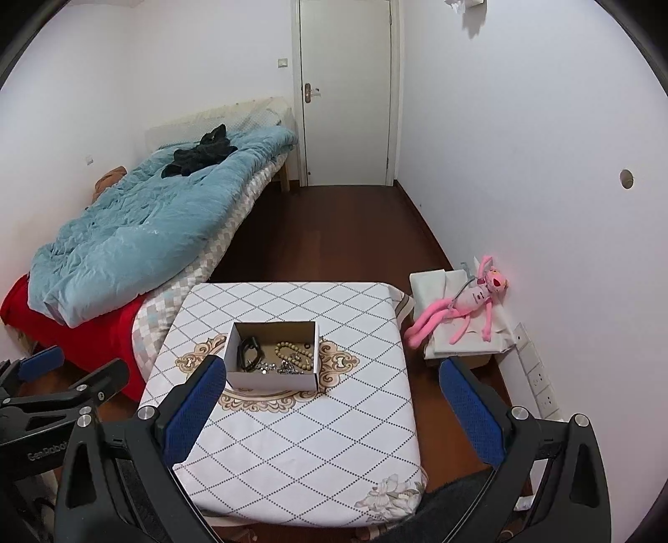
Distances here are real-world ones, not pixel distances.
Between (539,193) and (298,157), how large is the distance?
82.63 inches

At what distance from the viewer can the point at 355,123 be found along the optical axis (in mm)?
1988

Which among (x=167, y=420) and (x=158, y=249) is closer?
(x=167, y=420)

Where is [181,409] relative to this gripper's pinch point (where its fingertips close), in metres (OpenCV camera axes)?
(-0.052, 0.006, -0.061)

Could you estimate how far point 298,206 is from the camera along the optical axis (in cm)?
206.3

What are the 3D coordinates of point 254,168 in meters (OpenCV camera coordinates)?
(-0.447, -0.669, 1.339)

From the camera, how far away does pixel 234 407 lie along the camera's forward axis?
0.429 m

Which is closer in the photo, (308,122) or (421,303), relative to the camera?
(421,303)

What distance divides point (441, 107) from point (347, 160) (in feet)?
3.998

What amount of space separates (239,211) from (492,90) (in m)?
1.228

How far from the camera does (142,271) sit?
0.563m

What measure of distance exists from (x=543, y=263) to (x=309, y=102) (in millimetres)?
2146

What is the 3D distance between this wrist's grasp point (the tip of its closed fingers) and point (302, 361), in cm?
40.3

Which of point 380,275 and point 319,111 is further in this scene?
point 319,111

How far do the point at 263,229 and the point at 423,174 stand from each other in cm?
121.9

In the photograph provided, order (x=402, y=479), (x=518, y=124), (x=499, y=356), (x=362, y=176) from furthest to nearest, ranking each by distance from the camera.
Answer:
(x=362, y=176), (x=499, y=356), (x=518, y=124), (x=402, y=479)

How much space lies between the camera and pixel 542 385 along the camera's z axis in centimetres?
56.3

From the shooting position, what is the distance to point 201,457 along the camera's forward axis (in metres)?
0.343

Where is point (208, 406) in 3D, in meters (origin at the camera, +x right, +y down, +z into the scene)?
(-0.050, 0.050, 0.088)

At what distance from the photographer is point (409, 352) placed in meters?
1.022

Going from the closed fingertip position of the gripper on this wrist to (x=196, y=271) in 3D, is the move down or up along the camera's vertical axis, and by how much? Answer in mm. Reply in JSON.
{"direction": "up", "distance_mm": 78}

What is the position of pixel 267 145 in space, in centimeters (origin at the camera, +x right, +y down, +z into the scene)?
(-42.6, -92.0, 150.3)

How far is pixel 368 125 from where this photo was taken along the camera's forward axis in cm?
199.8

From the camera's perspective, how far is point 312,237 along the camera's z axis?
5.565 ft

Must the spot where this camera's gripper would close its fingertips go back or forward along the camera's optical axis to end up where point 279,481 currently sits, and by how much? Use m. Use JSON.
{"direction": "forward", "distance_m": 0.197}

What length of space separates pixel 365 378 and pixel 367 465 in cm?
17.6

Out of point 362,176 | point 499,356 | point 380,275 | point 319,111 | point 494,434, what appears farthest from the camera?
point 362,176
